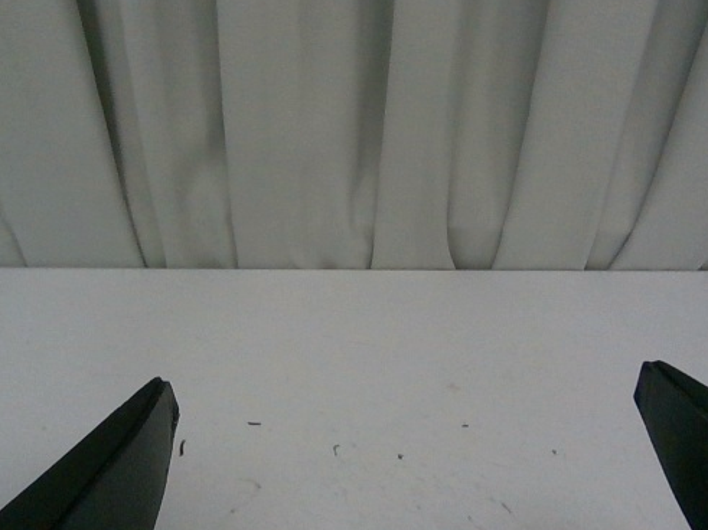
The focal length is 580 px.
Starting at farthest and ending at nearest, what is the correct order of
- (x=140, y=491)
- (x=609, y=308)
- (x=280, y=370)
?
(x=609, y=308) > (x=280, y=370) > (x=140, y=491)

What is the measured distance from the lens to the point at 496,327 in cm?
54.0

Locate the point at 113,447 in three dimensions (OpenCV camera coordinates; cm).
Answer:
(-3.4, 2.5, 7.9)

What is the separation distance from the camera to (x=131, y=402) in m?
0.09

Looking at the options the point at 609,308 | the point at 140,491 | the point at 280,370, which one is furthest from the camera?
the point at 609,308

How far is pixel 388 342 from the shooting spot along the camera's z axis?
0.52 meters

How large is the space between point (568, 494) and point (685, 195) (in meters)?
0.32

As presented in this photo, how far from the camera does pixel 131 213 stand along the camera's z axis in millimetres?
591

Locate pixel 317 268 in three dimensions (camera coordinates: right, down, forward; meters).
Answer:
(-0.039, 0.004, 0.621)

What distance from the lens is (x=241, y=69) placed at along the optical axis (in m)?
0.48

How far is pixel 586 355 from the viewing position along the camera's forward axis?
50.9 centimetres

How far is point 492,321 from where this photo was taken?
0.55m

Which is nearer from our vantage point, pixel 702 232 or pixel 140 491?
pixel 140 491

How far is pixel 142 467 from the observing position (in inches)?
3.37

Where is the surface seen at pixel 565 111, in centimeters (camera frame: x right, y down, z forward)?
(18.1, -13.1, 49.2)

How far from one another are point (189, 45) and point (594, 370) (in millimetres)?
444

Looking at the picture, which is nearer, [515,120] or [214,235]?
[515,120]

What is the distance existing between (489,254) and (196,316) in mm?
307

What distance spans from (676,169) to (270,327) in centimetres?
40.2

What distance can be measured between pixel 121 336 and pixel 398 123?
316 millimetres

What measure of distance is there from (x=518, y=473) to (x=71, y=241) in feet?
1.59

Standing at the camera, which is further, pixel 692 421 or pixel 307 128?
pixel 307 128

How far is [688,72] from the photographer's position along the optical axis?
0.49 metres
